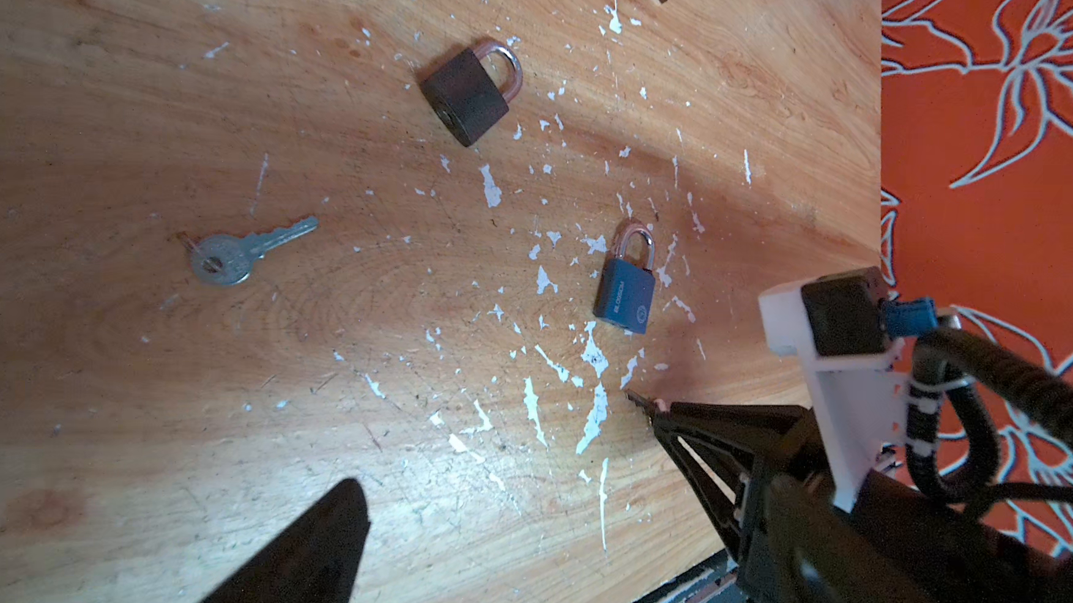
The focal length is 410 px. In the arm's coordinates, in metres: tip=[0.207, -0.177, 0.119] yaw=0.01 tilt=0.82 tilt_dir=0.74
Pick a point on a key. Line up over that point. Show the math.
Key: pixel (225, 255)
Going straight down, the gripper lands at: (402, 399)
Offset right in the image ≈ -0.061 m
Offset up in the image ≈ 0.057 m
Image right, in the arm's axes = (cos(yaw), sin(yaw)) = (cos(0.01), sin(0.01)) = (1.000, 0.010)
Image up, in the arm's axes = (-sin(yaw), cos(yaw)) = (-0.010, 1.000)
Move = offset right · image right + offset up · image up = -0.061 · (1.000, 0.010) + 0.057 · (-0.010, 1.000) = (-0.062, 0.056) m
Goal = tip + move = (0.207, -0.177) + (-0.062, 0.056) = (0.145, -0.121) m
Distance to move = √((-0.062)² + 0.056²) = 0.084 m
Lined up before moving (within 0.02 m)? 0.084 ≥ 0.02, so no
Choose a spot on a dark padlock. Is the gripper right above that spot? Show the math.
Dark padlock: pixel (462, 92)
Going straight down, the gripper lands at: (402, 399)
Offset right in the image ≈ 0.020 m
Offset up in the image ≈ 0.128 m
Image right, in the arm's axes = (cos(yaw), sin(yaw)) = (cos(0.01), sin(0.01)) = (1.000, 0.010)
Image up, in the arm's axes = (-sin(yaw), cos(yaw)) = (-0.010, 1.000)
Move = offset right · image right + offset up · image up = 0.020 · (1.000, 0.010) + 0.128 · (-0.010, 1.000) = (0.019, 0.128) m
Goal = tip + move = (0.207, -0.177) + (0.019, 0.128) = (0.226, -0.049) m
Distance to move = √(0.019² + 0.128²) = 0.129 m
Lined up (within 0.02 m)? 0.129 ≥ 0.02, so no
